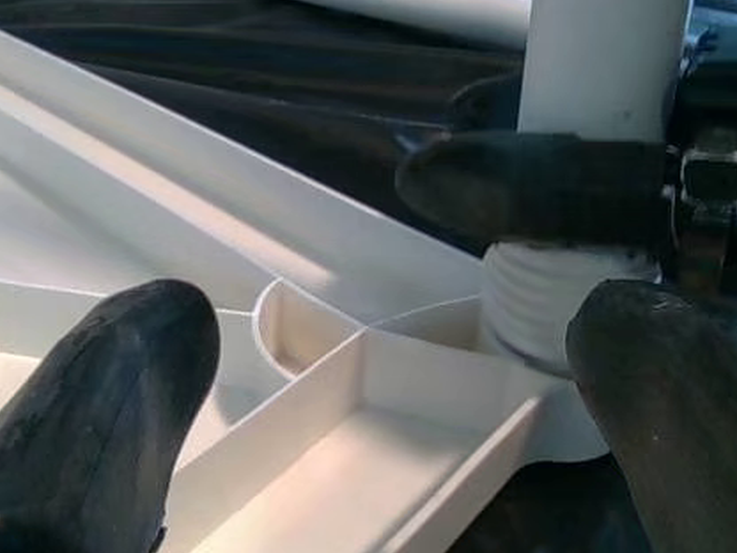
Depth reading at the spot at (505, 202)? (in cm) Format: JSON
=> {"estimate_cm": 17.2}
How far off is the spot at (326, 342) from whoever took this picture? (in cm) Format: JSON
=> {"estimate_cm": 21.4}
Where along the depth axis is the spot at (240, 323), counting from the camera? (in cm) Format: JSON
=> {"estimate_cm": 20.6}
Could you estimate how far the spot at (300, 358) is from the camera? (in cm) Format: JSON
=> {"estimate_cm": 22.0}
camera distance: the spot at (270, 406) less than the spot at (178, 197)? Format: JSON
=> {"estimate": true}
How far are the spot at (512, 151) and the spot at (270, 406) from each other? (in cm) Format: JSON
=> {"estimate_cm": 8.5}
